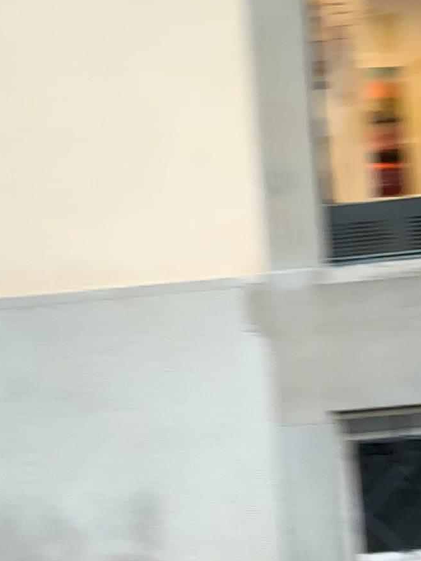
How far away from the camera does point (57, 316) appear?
2880 mm

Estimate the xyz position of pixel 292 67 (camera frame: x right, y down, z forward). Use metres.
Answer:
(0.22, -0.59, 2.85)

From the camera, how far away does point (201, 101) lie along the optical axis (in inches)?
113

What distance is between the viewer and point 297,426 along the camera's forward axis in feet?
9.53

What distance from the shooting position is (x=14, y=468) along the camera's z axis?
2896 mm

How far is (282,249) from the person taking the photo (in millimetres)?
2884

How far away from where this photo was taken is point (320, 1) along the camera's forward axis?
2.87 metres

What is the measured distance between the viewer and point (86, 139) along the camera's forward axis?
286 cm

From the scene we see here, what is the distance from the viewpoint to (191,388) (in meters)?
2.89

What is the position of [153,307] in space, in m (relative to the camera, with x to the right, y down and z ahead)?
(-0.16, 0.08, 2.89)

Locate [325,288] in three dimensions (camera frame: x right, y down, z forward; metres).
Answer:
(0.32, 0.02, 2.89)

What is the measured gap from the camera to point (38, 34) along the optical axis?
9.33ft
